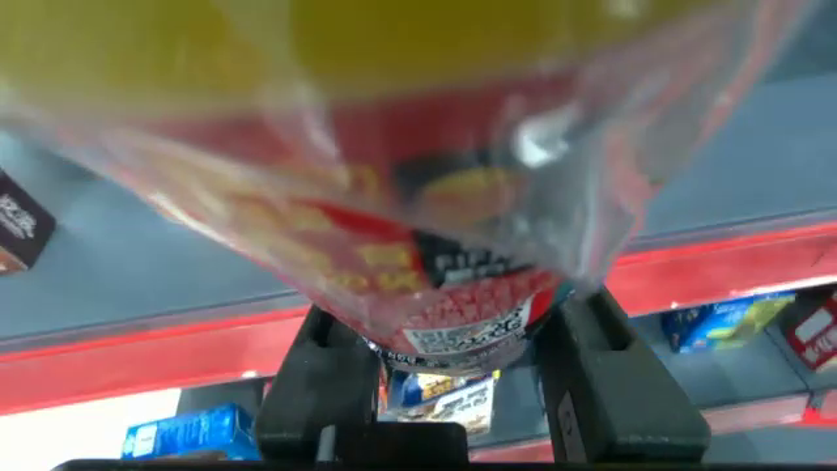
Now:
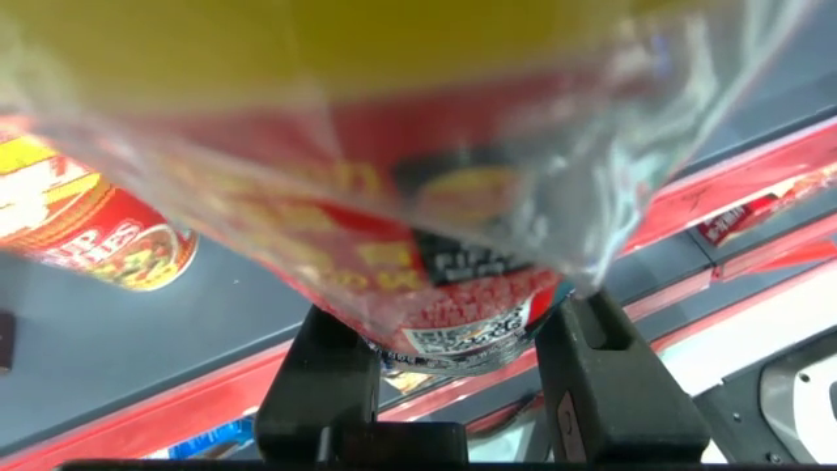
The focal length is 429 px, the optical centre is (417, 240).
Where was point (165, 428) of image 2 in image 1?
[154, 364]
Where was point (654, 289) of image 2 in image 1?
[732, 402]
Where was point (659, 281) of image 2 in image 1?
[740, 394]
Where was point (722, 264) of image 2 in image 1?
[822, 395]
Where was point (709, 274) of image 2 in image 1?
[803, 403]
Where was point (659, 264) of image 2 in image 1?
[743, 376]
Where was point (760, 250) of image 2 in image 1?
out of view
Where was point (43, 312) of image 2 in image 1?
[84, 222]
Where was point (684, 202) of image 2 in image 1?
[807, 248]
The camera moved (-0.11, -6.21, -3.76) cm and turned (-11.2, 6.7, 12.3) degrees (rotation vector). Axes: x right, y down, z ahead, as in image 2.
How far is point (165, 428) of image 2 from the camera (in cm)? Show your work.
Same point in image 1: (154, 364)
Lens distortion: small
With the camera's turn undone = (154, 364) rotated by (11.2, -6.7, -12.3) degrees = (121, 343)
Parallax in y = 343 − 428 = -85 px
Pixels from centre = 343 − 240 = 103 px
Depth = (focal length × move down − pixels from centre × move ahead) / parallax = (429 × (-6.21) − 103 × (-3.76)) / (-85) = (-2664.09 − (-387.28)) / (-85) = -2276.81 / (-85) = 26.8 cm
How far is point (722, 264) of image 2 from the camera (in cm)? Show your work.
Same point in image 1: (822, 395)
Lens distortion: small
With the camera's turn undone = (822, 395) rotated by (11.2, -6.7, -12.3) degrees = (739, 224)
Parallax in y = 224 − 264 = -40 px
Pixels from centre = 224 − 240 = -16 px
Depth = (focal length × move down − pixels from centre × move ahead) / parallax = (429 × (-6.21) − (-16) × (-3.76)) / (-40) = (-2664.09 − 60.16) / (-40) = -2724.25 / (-40) = 68.1 cm
